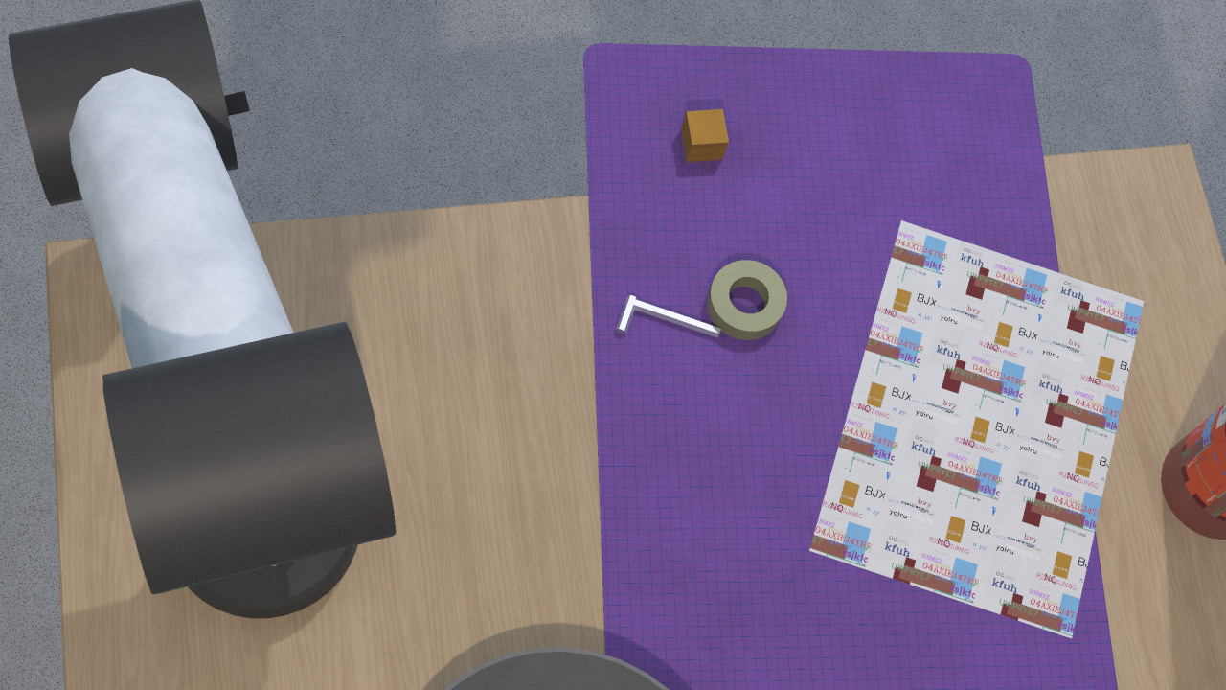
Quick one: how much further out is the block at pixel (704,135) than the spot at pixel (187,223), in meters? Roughly is fine. 0.5
camera to the hex key at pixel (662,314) distance pls
Use meters. Roughly is fine. 1.5
What's the distance to the spot at pixel (1051,371) from the camera position, in meters? Roughly is fine. 1.5
Along the viewing direction, how far away is the spot at pixel (1103,305), in meters? Roughly is fine. 1.5
Is the spot at pixel (75,355) farther from the camera than the spot at pixel (1055,150), or is it the other way around? spot at pixel (1055,150)
What is the distance between the hex key at pixel (662,314) and the spot at pixel (1103,305), measured point to point, in meters? Roughly is fine. 0.4
Measure the straight-line distance from the spot at pixel (869,518) to the spot at pixel (1051,371). Use meters. Roughly is fine. 0.2
Depth of the spot at pixel (869,518) from the viewer, in meters? Roughly is fine. 1.4
